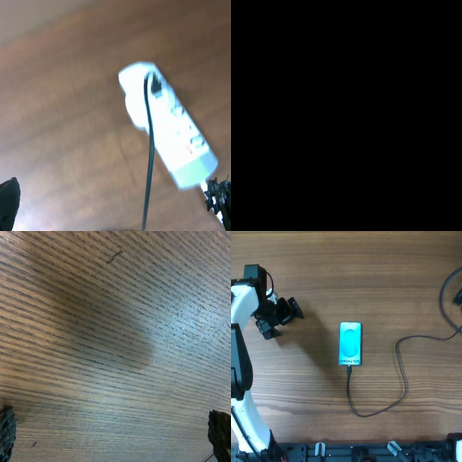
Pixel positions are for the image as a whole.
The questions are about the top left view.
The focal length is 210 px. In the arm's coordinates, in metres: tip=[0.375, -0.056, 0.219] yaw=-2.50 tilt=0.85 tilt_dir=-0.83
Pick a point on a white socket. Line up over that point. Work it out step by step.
White socket: pixel (167, 131)
Spot straight below the gripper: (138, 201)
Gap right in the picture ≈ 0.046 m
Gap up in the picture ≈ 0.093 m
Picture right, in the arm's axes = (cos(yaw), sin(yaw)) = (cos(-2.50), sin(-2.50)) = (-0.801, -0.598)
Picture up, in the arm's axes = (-sin(yaw), cos(yaw)) = (0.598, -0.801)
Move = gap right · picture right + gap up · picture up = 0.046 · (-0.801, -0.598) + 0.093 · (0.598, -0.801) = (0.019, -0.102) m
Target = tip + move = (0.375, -0.056) + (0.019, -0.102) = (0.394, -0.158) m
Distance to move = √(0.019² + (-0.102)²) = 0.104 m
Lined up before moving (within 0.02 m)? 0.104 ≥ 0.02, so no
